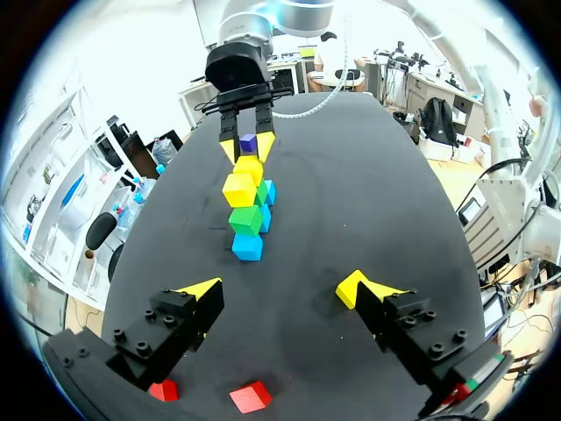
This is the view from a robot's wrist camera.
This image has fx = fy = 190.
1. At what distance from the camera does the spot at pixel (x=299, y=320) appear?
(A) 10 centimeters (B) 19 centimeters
B
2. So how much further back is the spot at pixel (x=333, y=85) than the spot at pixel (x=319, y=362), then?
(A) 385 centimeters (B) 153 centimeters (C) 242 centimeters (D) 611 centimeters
B
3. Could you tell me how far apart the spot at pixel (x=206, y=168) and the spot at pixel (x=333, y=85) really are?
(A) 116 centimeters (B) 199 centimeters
B
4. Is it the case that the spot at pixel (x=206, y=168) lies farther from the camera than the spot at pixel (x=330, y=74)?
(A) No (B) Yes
A
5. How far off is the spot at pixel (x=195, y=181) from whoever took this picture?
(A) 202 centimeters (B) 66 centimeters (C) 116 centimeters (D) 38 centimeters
D
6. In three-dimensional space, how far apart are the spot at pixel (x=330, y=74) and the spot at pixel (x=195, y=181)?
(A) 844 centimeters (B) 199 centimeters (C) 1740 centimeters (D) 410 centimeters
B
